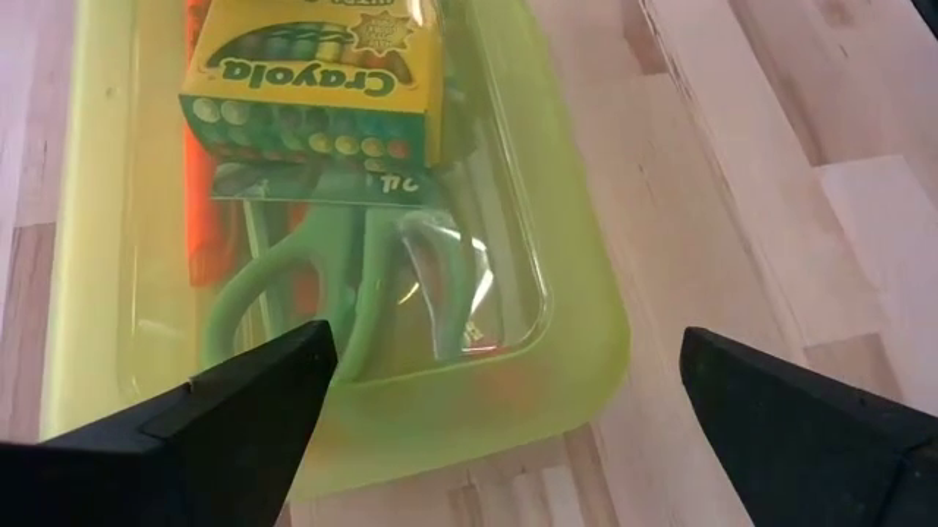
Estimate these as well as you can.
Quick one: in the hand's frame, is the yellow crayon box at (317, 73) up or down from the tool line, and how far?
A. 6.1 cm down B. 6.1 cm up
B

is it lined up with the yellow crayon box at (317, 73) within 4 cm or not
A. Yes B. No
B

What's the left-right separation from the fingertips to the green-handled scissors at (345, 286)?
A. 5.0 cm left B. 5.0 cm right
A

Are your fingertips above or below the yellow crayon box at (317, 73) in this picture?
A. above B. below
B

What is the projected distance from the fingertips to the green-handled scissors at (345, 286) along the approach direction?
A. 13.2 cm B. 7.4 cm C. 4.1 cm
C

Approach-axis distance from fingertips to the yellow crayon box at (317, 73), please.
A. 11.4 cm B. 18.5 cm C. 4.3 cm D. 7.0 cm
C

